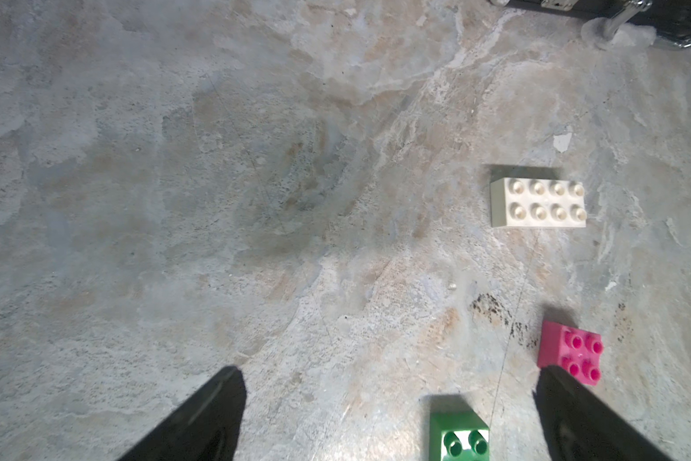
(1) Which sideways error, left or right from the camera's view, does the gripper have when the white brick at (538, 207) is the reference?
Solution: left
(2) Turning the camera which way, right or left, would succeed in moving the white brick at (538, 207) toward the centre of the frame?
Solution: right
